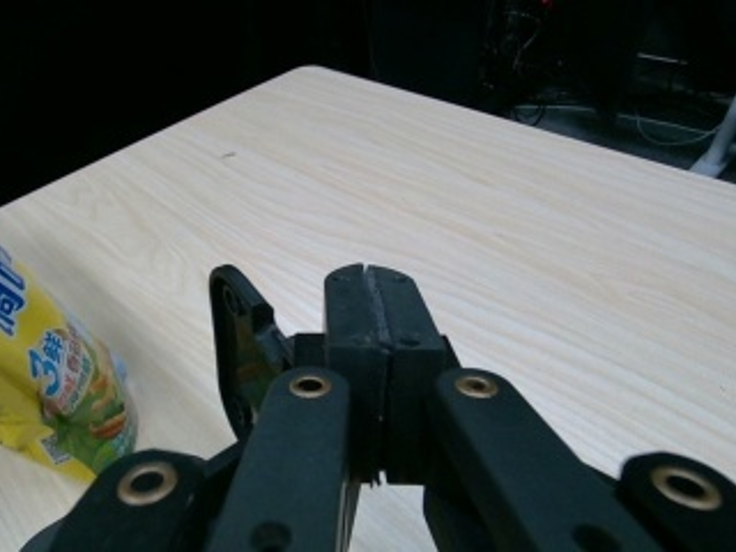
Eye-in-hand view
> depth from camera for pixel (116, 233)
approximately 0.407 meters
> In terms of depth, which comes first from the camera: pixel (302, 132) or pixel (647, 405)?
pixel (647, 405)
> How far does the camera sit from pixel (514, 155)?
approximately 0.471 meters
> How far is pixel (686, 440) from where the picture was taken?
approximately 0.267 meters
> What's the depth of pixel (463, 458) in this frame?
approximately 0.062 meters
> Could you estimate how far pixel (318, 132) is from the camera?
approximately 0.519 meters
